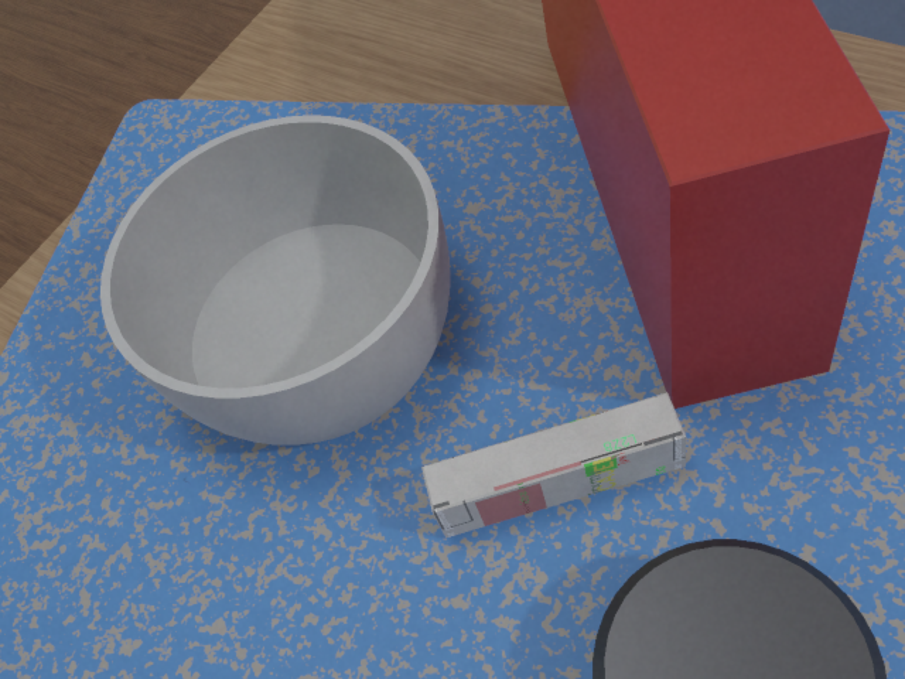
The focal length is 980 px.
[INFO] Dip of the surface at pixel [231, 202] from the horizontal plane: 81 deg
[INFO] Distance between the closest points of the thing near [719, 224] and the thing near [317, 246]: 0.068 m
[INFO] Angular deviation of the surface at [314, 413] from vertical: 5 deg
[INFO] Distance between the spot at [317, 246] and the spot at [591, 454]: 0.173 m
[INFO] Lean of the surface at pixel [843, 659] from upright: 90 deg
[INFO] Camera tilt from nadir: 34 deg
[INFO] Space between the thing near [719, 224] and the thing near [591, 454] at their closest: 0.006 m
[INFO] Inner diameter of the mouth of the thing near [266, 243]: 0.128 m
